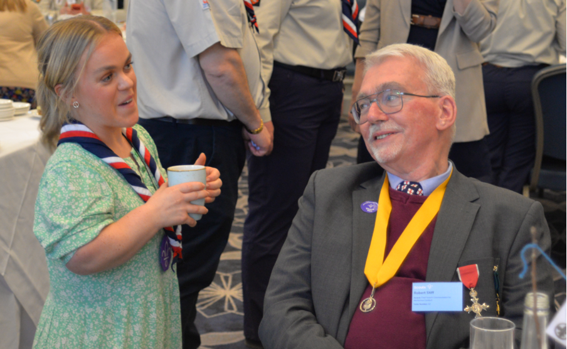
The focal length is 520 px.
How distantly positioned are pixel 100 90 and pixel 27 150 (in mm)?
809

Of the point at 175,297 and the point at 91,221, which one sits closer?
the point at 91,221

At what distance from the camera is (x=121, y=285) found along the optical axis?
4.53 ft

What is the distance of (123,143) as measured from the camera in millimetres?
1531

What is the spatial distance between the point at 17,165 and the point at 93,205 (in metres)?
0.84

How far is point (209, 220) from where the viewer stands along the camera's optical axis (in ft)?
6.63

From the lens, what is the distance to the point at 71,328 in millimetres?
1358

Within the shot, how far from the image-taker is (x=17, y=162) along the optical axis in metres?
1.91

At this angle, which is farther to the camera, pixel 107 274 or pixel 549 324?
pixel 107 274

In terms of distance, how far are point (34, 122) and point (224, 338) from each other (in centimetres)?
131

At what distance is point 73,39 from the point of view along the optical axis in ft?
4.32

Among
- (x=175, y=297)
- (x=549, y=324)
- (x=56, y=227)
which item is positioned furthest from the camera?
(x=175, y=297)

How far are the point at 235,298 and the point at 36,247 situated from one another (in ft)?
3.86

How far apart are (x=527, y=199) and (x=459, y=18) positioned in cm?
128

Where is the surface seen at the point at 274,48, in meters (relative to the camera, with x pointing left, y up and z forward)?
(0.04, 0.55, 2.28)

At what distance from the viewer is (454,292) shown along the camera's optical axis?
1219mm

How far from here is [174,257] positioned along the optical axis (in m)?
1.55

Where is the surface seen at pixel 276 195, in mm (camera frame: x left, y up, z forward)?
(33, -96, 2352)

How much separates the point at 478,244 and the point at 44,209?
108 cm

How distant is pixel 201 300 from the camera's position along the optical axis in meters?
2.83

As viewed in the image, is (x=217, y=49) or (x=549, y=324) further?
(x=217, y=49)

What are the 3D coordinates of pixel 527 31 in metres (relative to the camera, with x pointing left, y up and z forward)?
(-1.66, 0.97, 3.50)

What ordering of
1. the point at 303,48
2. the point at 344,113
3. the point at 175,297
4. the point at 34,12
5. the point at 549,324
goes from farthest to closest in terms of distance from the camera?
the point at 344,113 → the point at 34,12 → the point at 303,48 → the point at 175,297 → the point at 549,324
